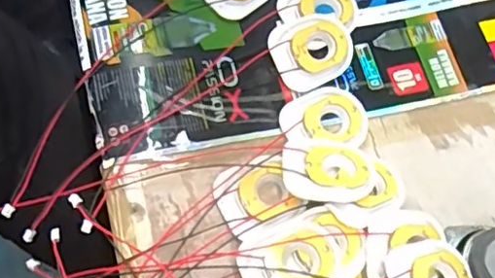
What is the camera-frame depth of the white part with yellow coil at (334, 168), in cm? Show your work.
Opposite edges: (282, 168), (376, 174)
Actual size across the line of sight ~ 6.0 cm
Size in pixels = sqrt((376 - 282)**2 + (174 - 168)**2) = 94 px
Focal length ~ 590 px
Distance = focal length * actual size / size in pixels = 590 * 6.0 / 94 = 37.7 cm
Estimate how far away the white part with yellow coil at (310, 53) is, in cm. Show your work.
Opposite edges: (274, 65), (350, 34)
Actual size across the line of sight ~ 5.8 cm
Size in pixels = sqrt((350 - 274)**2 + (65 - 34)**2) = 82 px
Distance = focal length * actual size / size in pixels = 590 * 5.8 / 82 = 41.7 cm
